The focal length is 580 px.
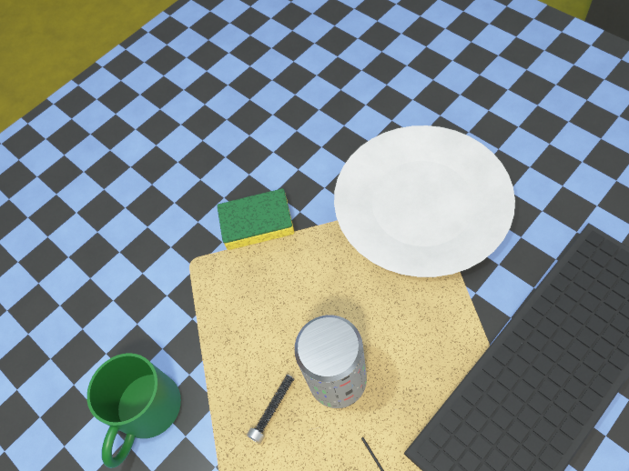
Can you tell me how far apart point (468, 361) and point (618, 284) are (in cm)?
19.6

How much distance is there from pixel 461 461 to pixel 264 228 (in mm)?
352

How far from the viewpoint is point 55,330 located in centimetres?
73.0

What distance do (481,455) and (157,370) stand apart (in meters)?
0.346

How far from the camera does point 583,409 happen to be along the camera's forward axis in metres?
0.597

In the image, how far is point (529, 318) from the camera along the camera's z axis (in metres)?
0.650

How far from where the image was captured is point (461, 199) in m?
0.749

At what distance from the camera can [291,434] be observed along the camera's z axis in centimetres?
63.6

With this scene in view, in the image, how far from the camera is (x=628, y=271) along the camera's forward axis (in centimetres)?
66.3

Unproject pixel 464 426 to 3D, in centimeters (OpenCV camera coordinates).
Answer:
(15.7, 20.0, 60.3)

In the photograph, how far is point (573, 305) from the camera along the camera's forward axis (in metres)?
0.652

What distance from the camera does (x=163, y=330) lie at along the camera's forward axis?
0.714 meters

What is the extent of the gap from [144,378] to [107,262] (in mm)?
173

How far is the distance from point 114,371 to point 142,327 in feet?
0.286

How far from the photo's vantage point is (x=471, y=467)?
584mm

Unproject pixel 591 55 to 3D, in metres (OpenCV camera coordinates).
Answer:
(0.411, -0.268, 0.849)

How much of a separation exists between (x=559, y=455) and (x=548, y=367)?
90mm

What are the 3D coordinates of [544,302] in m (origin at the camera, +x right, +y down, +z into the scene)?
(0.263, 0.077, 0.657)
